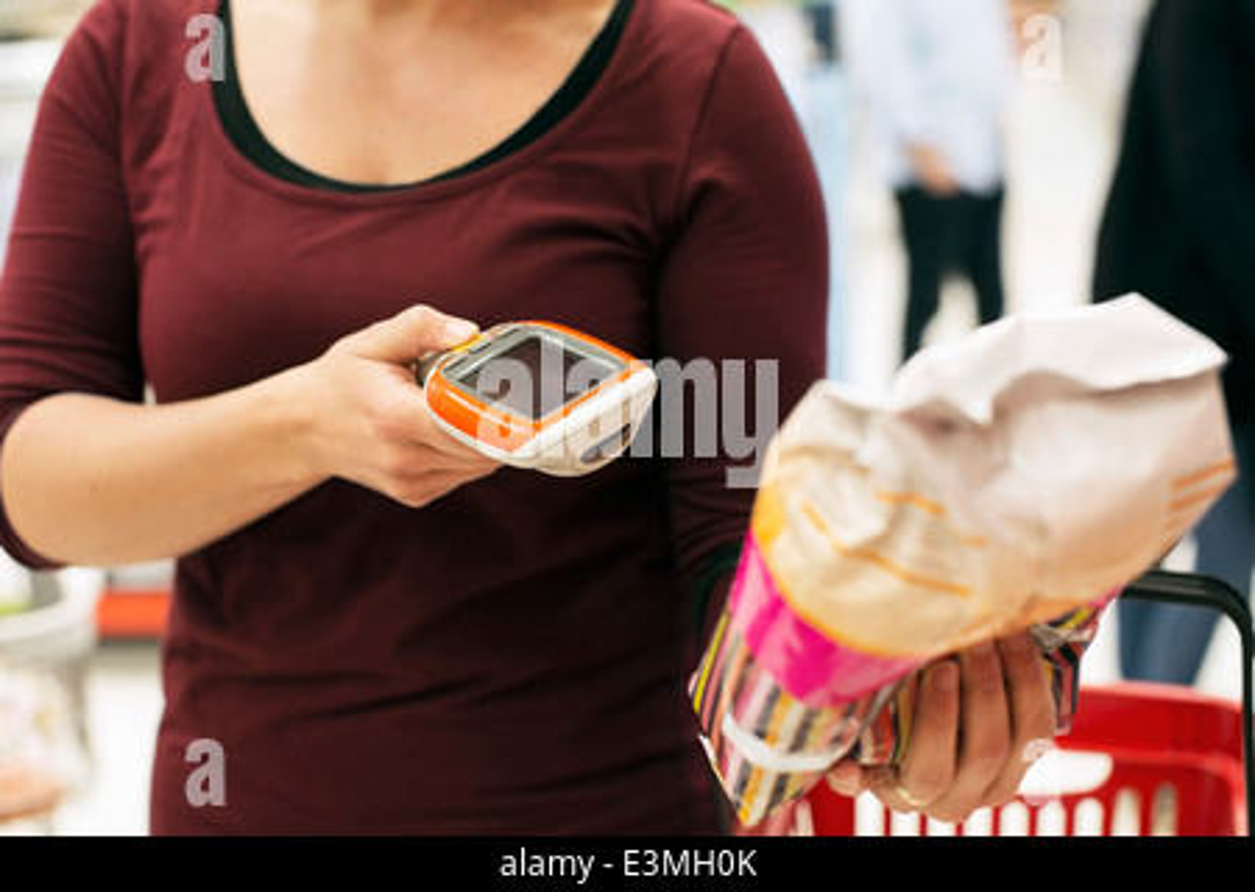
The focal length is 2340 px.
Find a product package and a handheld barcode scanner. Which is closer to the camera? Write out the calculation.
Product package: at (955, 531), depth ≈ 89.8 cm
Handheld barcode scanner: at (539, 397), depth ≈ 106.7 cm
Compare the depths: 89.8 < 106.7
Closer to the camera: product package
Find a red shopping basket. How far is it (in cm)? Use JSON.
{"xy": [1133, 751], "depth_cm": 145.7}
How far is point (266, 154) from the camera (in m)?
1.263
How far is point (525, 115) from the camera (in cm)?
125.6
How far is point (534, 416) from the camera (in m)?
1.053
